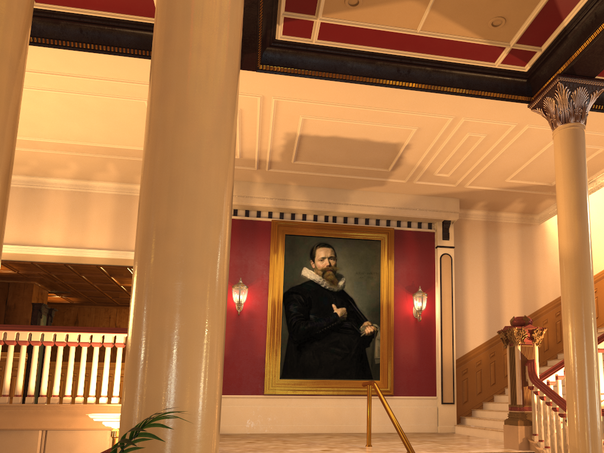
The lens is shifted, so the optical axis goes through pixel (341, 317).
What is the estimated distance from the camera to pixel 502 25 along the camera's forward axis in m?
5.57

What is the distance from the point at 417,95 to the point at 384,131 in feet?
3.41

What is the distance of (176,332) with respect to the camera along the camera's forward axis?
69.9 inches

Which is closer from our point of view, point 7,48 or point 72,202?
point 7,48

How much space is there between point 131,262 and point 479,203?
726cm

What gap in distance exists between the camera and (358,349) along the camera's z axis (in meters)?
10.2

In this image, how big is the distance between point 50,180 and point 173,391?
996 centimetres

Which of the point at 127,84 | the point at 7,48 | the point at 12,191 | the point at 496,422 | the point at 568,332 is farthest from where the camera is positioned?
the point at 12,191

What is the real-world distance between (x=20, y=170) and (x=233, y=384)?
562cm

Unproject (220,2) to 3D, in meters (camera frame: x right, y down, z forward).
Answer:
(-0.50, -1.25, 2.02)

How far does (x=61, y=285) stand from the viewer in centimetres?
1208

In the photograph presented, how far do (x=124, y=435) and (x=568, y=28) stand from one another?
20.7 ft

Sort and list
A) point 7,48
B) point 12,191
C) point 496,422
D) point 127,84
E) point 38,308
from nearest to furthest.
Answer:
1. point 7,48
2. point 127,84
3. point 496,422
4. point 12,191
5. point 38,308

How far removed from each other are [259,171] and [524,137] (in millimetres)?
4624

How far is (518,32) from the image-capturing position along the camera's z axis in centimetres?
568

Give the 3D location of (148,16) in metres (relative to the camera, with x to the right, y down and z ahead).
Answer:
(-2.12, -3.22, 5.49)

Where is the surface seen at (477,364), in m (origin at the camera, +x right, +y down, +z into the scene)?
(2.87, 0.98, 10.85)

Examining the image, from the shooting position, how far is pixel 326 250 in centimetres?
1038

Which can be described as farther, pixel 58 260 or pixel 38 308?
pixel 38 308

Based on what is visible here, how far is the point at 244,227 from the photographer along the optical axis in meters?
10.2

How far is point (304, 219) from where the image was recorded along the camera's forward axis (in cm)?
1044

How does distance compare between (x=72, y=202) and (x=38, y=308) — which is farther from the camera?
(x=38, y=308)

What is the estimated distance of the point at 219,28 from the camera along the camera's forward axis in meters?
2.00
